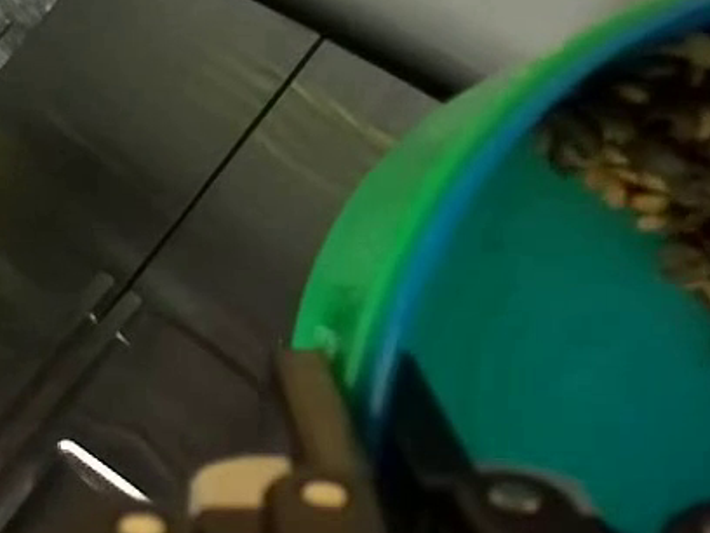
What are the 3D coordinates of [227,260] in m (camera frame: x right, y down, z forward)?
(-0.231, -0.011, 2.287)

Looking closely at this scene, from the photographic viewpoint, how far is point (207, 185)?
2316 mm

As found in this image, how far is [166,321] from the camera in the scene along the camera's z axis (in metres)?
2.270

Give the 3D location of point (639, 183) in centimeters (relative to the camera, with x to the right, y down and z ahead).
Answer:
(4.3, -1.3, 21.3)

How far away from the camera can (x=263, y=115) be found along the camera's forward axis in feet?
7.669

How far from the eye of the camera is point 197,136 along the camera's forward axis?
2.328 metres

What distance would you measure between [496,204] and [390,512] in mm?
79

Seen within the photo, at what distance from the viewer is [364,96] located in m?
2.326

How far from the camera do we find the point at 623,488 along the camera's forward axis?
0.751ft

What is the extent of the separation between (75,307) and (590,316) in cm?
211.9

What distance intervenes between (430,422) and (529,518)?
0.079 ft

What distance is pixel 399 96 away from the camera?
232.4 cm

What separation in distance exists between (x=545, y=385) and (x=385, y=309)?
71 mm

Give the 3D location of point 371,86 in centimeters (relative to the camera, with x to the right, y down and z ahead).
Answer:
(2.3, -32.1, 233.1)

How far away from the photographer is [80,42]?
2393 millimetres

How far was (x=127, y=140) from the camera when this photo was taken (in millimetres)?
2335

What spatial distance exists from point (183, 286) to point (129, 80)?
409mm
